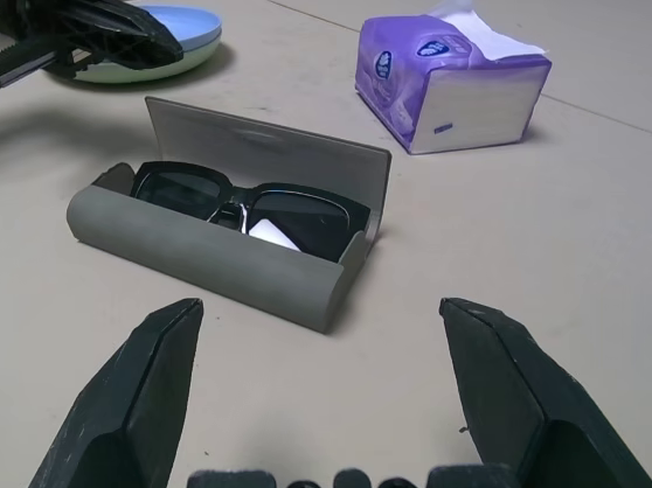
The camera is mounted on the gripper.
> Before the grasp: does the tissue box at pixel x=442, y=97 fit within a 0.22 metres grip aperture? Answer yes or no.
yes
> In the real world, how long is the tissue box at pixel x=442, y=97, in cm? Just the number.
14.1
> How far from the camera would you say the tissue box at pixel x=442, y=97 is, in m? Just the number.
0.307
